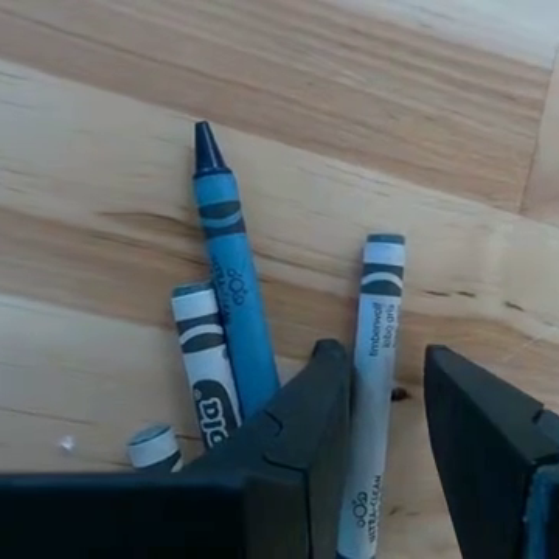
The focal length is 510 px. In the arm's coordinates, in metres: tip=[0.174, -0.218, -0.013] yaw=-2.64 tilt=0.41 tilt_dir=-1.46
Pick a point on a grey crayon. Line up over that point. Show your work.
Grey crayon: at (370, 387)
Spot straight below the gripper: (391, 364)
Offset right in the picture ≈ -0.005 m
Offset up in the picture ≈ -0.005 m
Picture right, in the arm's axes = (cos(yaw), sin(yaw)) = (cos(-2.64), sin(-2.64)) = (-0.877, -0.481)
Picture up, in the arm's axes = (-sin(yaw), cos(yaw)) = (0.481, -0.877)
Move = offset right × picture right + offset up × picture up = -0.005 × (-0.877, -0.481) + (-0.005) × (0.481, -0.877) = (0.002, 0.007) m
New position = tip + move = (0.174, -0.218) + (0.002, 0.007) = (0.176, -0.211) m
Length of the move = √(0.002² + 0.007²) = 0.007 m
Lined up to begin with (within 0.02 m)? 0.007 < 0.02, so yes
